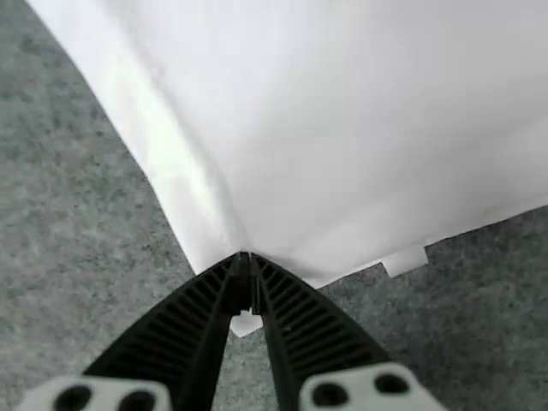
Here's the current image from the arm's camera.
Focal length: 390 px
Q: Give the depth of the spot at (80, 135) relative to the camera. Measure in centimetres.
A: about 12.0 cm
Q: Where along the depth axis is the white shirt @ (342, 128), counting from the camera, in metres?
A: about 0.119 m
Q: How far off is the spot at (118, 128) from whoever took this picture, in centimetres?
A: about 11.9 cm
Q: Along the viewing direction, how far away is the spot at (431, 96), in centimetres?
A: about 11.5 cm
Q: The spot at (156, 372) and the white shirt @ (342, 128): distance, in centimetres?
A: about 8.3 cm
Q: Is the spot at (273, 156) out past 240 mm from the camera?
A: no
